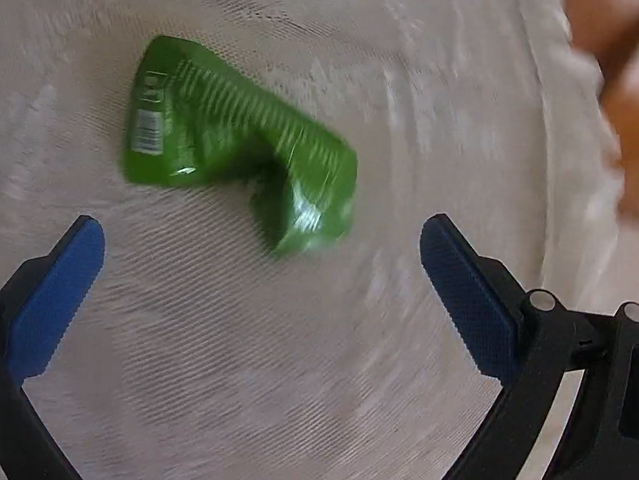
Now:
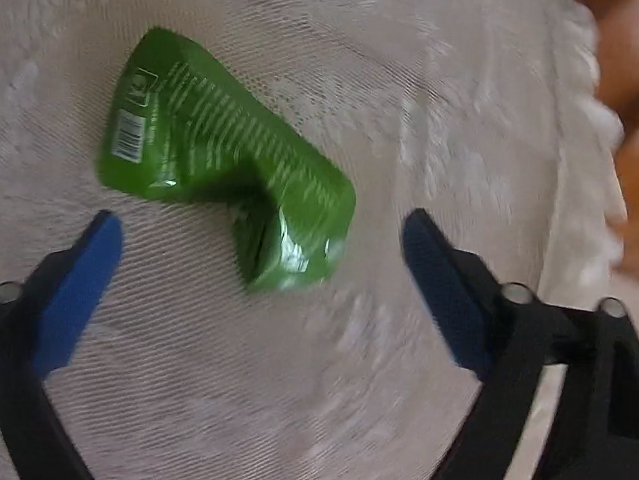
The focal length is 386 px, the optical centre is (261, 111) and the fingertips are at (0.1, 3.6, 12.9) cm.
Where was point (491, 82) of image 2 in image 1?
[464, 47]
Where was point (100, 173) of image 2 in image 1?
[125, 171]
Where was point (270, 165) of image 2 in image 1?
[276, 133]
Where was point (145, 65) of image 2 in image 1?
[155, 67]
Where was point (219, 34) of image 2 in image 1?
[213, 38]
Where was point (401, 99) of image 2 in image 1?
[383, 72]
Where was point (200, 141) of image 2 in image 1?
[212, 122]
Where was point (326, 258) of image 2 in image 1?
[339, 215]
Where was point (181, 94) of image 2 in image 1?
[189, 86]
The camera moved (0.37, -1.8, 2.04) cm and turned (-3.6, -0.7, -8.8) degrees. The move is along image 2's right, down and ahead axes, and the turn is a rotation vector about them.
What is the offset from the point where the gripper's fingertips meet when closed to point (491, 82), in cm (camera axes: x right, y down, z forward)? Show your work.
Match in image 1: (464, 47)
Lens distortion: noticeable, but triangulation still works here
Without the rotation = (464, 47) rotated by (3.6, 0.7, 8.8) degrees = (482, 54)
Disparity in y = 54 - 82 = -28 px
Pixels from centre = 54 - 111 = -57 px
Depth = (focal length * move down - pixels from centre * move ahead) / disparity = (386 * (-1.8) - (-57) * 2.04) / (-28) = (-694.8 - (-116.28)) / (-28) = -578.52 / (-28) = 20.7 cm
Right of the camera ~ 14.1 cm
Down from the camera ~ -1.8 cm
Offset = (right, down, depth) - fingertips = (14.1, -1.8, 20.7) - (0.1, 3.6, 12.9) = (14.0, -5.4, 7.8) cm
If I closed now, would that point be between the fingertips? no
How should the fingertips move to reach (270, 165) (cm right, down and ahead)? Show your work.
Match in image 1: (276, 133)
Lens distortion: small
Without the rotation = (276, 133) rotated by (3.6, 0.7, 8.8) degrees = (279, 111)
Disparity in y = 111 - 165 = -54 px
Pixels from centre = 111 - 111 = 0 px
Depth = (focal length * move down - pixels from centre * move ahead) / disparity = (386 * (-1.8) - 0 * 2.04) / (-54) = (-694.8 - 0) / (-54) = -694.8 / (-54) = 12.9 cm
Right of the camera = (x - centre x) * depth / focal length = (270 - 261) * 12.9 / 386 = 0.3 cm
Down from the camera = (y - centre y) * depth / focal length = (165 - 111) * 12.9 / 386 = 1.8 cm
Offset = (right, down, depth) - fingertips = (0.3, 1.8, 12.9) - (0.1, 3.6, 12.9) = (0.2, -1.8, 0.0) cm
If I closed now, would that point be between the fingertips? maybe
